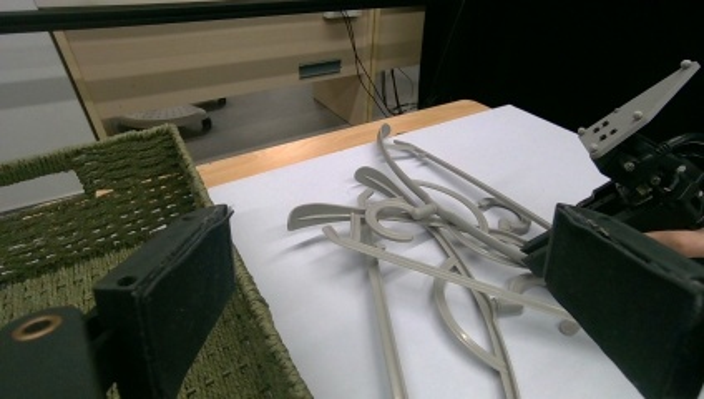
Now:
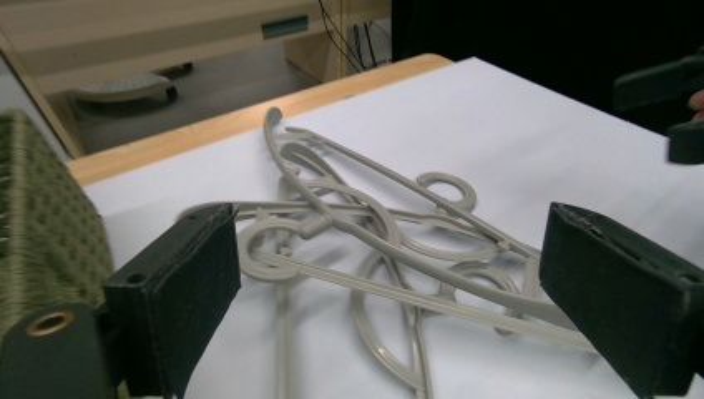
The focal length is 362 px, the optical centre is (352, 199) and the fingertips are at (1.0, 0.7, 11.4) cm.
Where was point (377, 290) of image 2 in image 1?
[460, 281]
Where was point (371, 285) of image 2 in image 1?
[454, 276]
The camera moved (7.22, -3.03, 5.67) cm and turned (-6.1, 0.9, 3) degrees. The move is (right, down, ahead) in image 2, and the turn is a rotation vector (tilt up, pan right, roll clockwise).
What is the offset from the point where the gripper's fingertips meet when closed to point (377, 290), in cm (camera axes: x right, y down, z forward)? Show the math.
In image 1: (460, 281)
Lens distortion: small
With the camera's turn undone = (460, 281) rotated by (6.1, -0.9, -3) degrees = (455, 236)
Parallax in x = 455 - 377 = 78 px
Pixels from centre = 455 - 352 = 103 px
Depth = (focal length * move right - pixels from centre * move ahead) / parallax = (362 * 7.22 - 103 * 5.67) / 78 = (2613.64 - 584.01) / 78 = 2029.63 / 78 = 26.0 cm
Right of the camera = (x - centre x) * depth / focal length = (377 - 352) * 26.0 / 362 = 1.8 cm
Down from the camera = (y - centre y) * depth / focal length = (290 - 199) * 26.0 / 362 = 6.5 cm
Offset = (right, down, depth) - fingertips = (1.8, 6.5, 26.0) - (1.0, 0.7, 11.4) = (0.8, 5.8, 14.6) cm
If I closed now, would that point be between the fingertips? no
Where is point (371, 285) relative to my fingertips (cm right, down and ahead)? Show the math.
In image 1: (454, 276)
Lens distortion: small
With the camera's turn undone = (454, 276) rotated by (6.1, -0.9, -3) degrees = (449, 231)
Parallax in x = 449 - 371 = 78 px
Pixels from centre = 449 - 352 = 97 px
Depth = (focal length * move right - pixels from centre * move ahead) / parallax = (362 * 7.22 - 97 * 5.67) / 78 = (2613.64 - 549.99) / 78 = 2063.65 / 78 = 26.5 cm
Right of the camera = (x - centre x) * depth / focal length = (371 - 352) * 26.5 / 362 = 1.4 cm
Down from the camera = (y - centre y) * depth / focal length = (285 - 199) * 26.5 / 362 = 6.3 cm
Offset = (right, down, depth) - fingertips = (1.4, 6.3, 26.5) - (1.0, 0.7, 11.4) = (0.4, 5.6, 15.1) cm
If I closed now, would that point be between the fingertips? no
